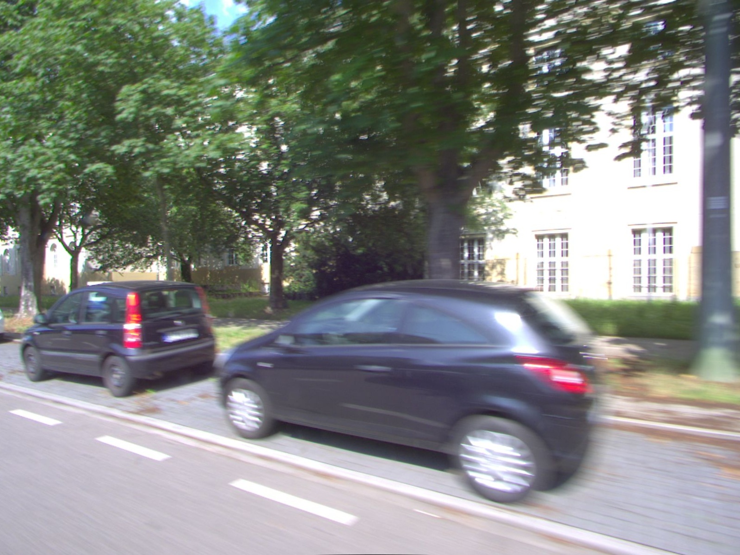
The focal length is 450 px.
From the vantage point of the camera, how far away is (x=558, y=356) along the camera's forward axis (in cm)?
316

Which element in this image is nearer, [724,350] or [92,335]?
[724,350]

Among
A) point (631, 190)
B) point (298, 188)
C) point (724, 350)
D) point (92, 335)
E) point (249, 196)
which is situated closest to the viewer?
point (724, 350)

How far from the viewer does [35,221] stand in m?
16.1

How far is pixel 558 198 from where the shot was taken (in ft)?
75.3

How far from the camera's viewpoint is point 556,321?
11.8 feet

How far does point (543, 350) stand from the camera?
3.02 m

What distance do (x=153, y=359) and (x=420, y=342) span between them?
13.4 ft

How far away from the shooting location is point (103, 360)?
6.31m

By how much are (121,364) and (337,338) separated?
11.7 ft

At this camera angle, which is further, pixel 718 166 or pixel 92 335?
pixel 92 335

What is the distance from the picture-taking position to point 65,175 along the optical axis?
9548 mm

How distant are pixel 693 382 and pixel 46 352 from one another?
9.21m

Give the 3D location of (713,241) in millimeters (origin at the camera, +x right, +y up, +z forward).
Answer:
(4371, 445, 5765)

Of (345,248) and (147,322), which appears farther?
(345,248)

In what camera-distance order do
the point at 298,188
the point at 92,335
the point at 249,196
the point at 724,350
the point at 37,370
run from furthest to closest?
1. the point at 249,196
2. the point at 298,188
3. the point at 37,370
4. the point at 92,335
5. the point at 724,350

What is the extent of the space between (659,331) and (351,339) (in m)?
8.01

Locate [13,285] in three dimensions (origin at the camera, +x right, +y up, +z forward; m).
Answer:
(-35.82, -0.77, 45.68)

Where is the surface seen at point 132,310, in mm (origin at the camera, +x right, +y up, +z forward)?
(-3211, -434, 6146)

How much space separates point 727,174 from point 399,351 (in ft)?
16.7

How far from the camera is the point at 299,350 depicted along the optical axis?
13.4ft

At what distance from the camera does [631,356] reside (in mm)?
7772

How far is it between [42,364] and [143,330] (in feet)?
8.04
